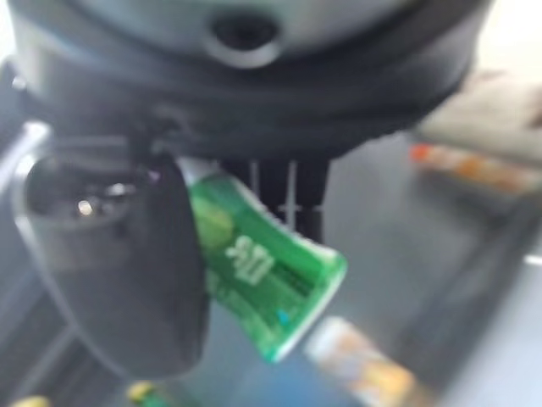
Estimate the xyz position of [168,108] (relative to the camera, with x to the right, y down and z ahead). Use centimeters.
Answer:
(-1.9, -2.0, 4.8)

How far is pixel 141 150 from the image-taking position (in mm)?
53

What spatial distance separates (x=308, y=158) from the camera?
0.072 meters

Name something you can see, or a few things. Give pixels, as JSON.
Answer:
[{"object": "green bottle", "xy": [262, 271]}]

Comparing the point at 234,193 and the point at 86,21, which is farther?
the point at 234,193

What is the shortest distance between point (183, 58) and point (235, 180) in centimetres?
6.3

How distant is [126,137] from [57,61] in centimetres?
1.5

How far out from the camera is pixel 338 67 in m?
0.045

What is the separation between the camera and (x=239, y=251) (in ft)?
0.266

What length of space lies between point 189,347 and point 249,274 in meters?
0.026

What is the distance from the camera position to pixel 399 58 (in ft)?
0.150

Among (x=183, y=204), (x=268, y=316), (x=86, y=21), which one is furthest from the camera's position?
(x=268, y=316)

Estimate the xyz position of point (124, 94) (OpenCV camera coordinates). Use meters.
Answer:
(-0.025, -0.021, 0.045)

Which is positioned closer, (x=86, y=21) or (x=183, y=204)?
(x=86, y=21)

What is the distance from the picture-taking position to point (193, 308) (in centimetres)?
6.5

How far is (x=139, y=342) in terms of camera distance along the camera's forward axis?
0.202ft

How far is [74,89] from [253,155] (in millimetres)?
38

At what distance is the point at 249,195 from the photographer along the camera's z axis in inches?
3.72
